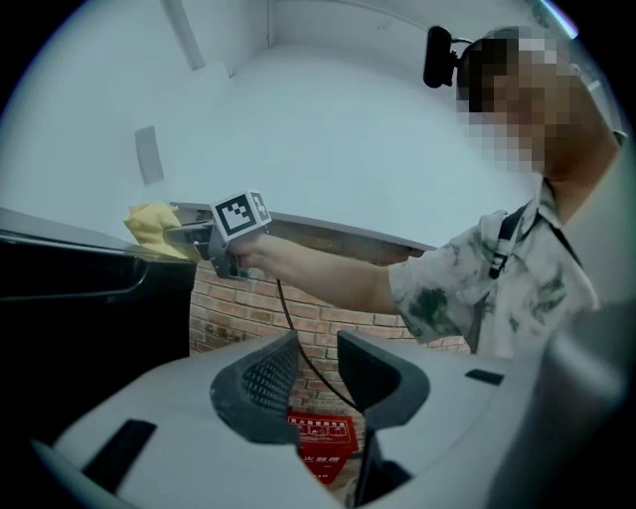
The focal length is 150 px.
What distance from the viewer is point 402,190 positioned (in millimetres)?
534

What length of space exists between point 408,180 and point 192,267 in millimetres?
741

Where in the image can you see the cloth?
[154, 228]

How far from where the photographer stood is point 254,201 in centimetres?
22.8

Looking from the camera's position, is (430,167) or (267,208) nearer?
(267,208)

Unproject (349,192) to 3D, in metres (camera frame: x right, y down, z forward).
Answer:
(0.111, -0.227, 0.506)

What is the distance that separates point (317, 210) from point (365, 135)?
0.44 meters

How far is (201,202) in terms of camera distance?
0.46 m

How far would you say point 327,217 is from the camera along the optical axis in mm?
490

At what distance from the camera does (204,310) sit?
0.56m

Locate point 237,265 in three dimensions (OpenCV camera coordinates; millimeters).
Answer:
(-153, 19, 263)

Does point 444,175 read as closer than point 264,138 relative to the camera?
No

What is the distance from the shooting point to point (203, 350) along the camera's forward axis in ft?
1.77

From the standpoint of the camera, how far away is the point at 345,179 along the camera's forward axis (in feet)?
1.67

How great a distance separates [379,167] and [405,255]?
16.45 inches

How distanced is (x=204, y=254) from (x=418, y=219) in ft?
2.30

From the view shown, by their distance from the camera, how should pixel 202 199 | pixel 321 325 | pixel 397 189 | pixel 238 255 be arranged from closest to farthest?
pixel 238 255, pixel 202 199, pixel 397 189, pixel 321 325

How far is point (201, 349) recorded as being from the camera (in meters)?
0.54
